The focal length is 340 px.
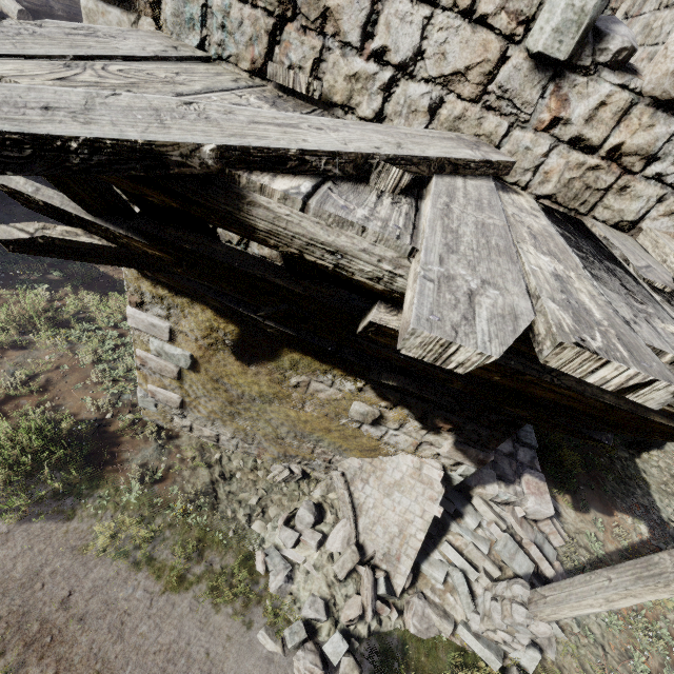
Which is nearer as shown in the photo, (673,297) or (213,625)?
(673,297)

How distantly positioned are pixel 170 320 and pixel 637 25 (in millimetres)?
8398

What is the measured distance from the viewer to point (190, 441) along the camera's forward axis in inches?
270

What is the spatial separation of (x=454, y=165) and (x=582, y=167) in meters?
1.40

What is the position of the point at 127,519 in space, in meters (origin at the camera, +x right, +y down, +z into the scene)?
(-3.40, 2.97, 5.48)

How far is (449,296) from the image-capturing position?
1183 millimetres

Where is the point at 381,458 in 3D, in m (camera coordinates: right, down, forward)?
(0.78, 2.11, 5.86)

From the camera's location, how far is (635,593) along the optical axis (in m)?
3.81

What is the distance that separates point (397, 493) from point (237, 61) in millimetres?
6045

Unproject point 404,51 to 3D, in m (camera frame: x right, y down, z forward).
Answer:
(0.52, -2.17, 2.56)

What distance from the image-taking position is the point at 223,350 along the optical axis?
5102 millimetres

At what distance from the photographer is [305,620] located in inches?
200

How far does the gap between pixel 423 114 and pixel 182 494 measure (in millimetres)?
6646

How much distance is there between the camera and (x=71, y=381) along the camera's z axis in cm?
717

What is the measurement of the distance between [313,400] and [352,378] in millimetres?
894

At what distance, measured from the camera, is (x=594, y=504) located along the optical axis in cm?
803

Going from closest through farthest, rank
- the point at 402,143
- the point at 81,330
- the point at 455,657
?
the point at 402,143 → the point at 455,657 → the point at 81,330

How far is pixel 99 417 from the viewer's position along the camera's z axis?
676 centimetres

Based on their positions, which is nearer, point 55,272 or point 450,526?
point 450,526

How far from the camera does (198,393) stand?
593 centimetres

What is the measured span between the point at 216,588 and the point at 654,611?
8233 millimetres

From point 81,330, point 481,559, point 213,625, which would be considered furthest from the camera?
point 81,330
